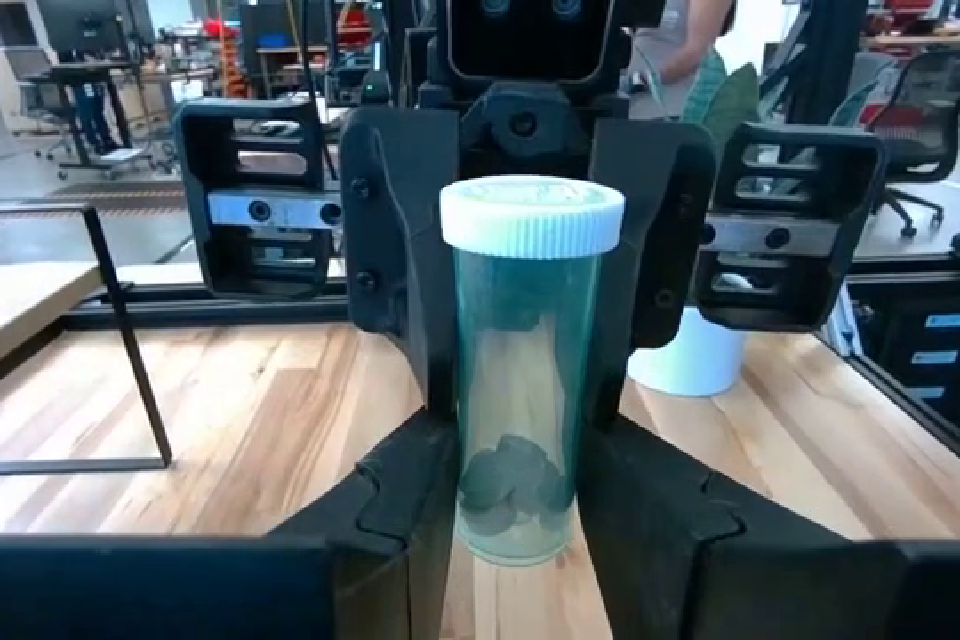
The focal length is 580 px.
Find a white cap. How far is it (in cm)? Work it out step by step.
Pixel: (512, 216)
Opposite edges: (441, 216), (621, 216)
Apparent span = 621 - 441 = 180 px
Real span: about 2.5 cm
Distance = focal length * real span / apparent span = 580 * 2.5 / 180 = 8.1 cm
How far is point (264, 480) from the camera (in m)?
0.375
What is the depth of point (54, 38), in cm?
448.4
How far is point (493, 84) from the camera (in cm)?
16.3
